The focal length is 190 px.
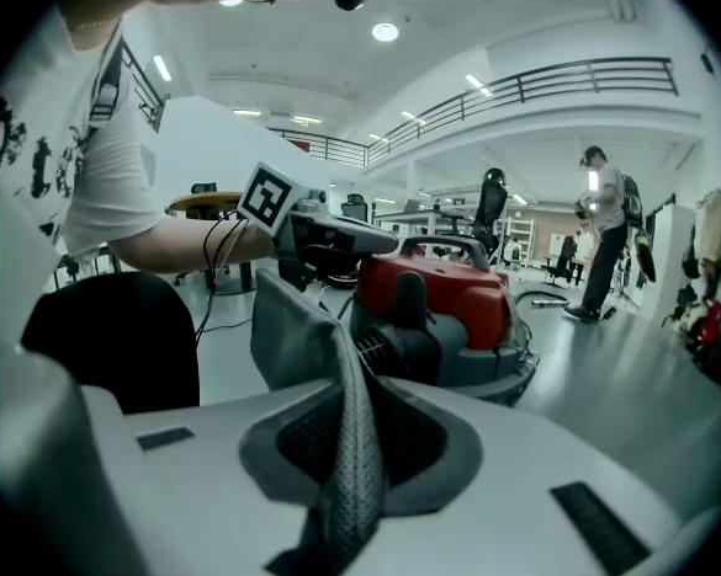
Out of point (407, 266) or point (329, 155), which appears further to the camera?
point (329, 155)

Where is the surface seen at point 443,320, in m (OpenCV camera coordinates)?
(0.078, 0.031, 0.165)

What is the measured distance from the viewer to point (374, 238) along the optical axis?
22.6 centimetres

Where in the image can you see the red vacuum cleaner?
(450, 292)

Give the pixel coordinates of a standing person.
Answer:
[604,233]

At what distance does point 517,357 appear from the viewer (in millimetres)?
165

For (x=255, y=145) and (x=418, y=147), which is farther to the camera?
(x=418, y=147)

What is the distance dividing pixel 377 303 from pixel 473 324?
0.362 feet

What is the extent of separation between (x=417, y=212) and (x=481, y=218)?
2.274 feet

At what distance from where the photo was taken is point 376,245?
23.1cm

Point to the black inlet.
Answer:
[399, 342]

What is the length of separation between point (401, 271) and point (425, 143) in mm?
4716

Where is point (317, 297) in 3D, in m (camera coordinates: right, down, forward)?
(-0.321, 0.069, 1.363)

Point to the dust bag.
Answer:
(285, 330)

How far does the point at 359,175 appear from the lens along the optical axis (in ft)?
19.452

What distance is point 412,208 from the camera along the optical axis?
243.1 centimetres

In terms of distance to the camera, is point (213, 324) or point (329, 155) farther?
point (329, 155)

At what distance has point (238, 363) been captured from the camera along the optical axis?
2.106 feet

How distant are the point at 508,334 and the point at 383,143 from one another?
7.009 m

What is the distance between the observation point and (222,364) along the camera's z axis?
2.038 feet

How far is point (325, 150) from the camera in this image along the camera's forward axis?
203.44 inches
